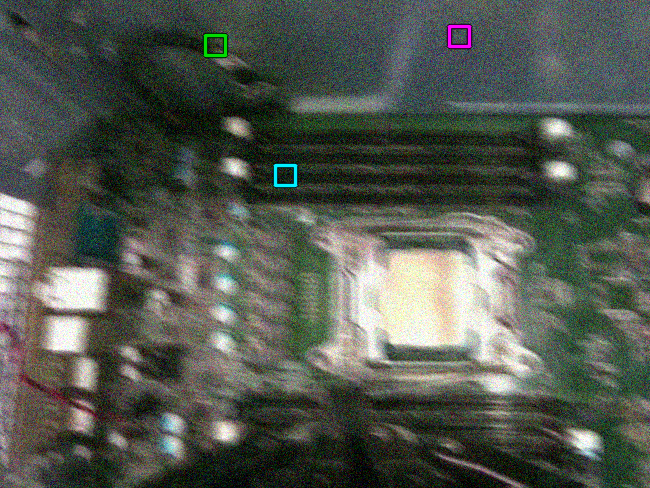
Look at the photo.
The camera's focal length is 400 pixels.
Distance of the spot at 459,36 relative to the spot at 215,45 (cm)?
9.2 cm.
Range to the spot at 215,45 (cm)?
15.5 cm.
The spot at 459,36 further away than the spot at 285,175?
No.
